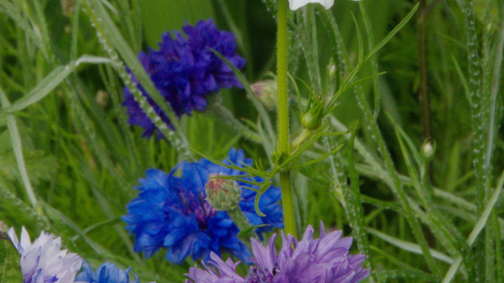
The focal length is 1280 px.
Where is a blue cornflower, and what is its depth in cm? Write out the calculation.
Location: (193, 212)
Edge pixels: (124, 219), (279, 202)
Apparent size = √((279 − 124)² + (219 − 202)²) = 156 px
Real size ≈ 4.3 cm
Distance from the camera = focal length × real size / apparent size = 1280 × 4.3 / 156 = 35.3 cm
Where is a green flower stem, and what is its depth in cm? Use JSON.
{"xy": [284, 111], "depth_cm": 28.6}
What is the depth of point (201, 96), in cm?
42.9
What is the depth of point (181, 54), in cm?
42.7
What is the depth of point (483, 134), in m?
0.36
